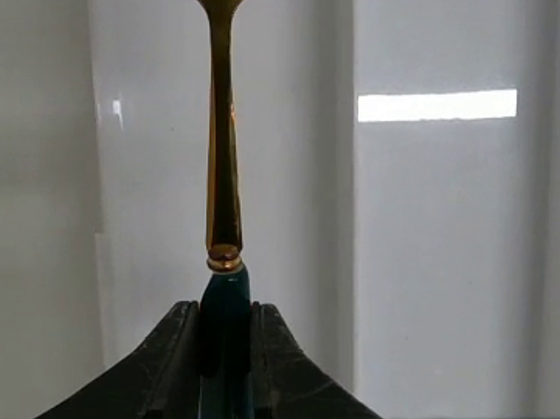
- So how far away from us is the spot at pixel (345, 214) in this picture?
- around 227 mm
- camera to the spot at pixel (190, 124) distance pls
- around 220 mm
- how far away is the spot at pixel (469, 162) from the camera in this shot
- around 230 mm
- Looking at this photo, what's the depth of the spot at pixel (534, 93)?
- around 228 mm
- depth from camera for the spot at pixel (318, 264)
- around 228 mm
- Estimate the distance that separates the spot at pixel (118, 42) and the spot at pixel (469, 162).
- around 134 mm
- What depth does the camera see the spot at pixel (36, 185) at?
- around 223 mm
